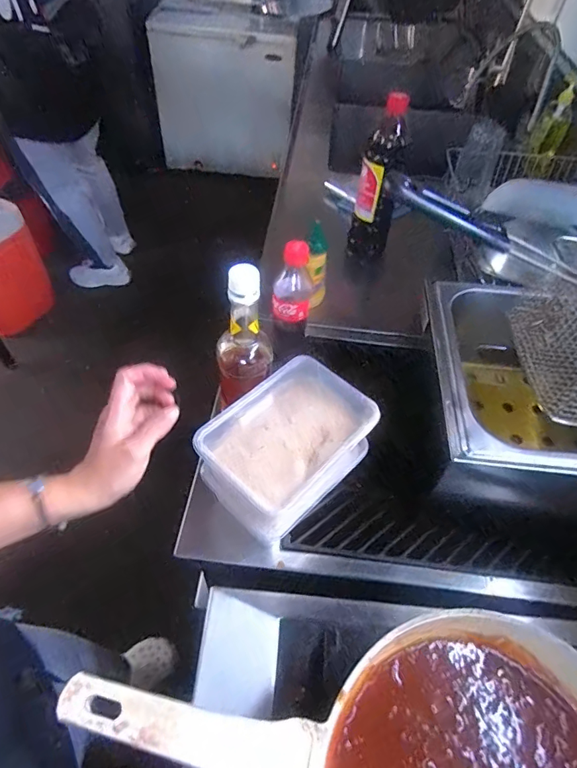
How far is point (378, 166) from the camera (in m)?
0.784
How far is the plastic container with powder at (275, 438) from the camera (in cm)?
47.8
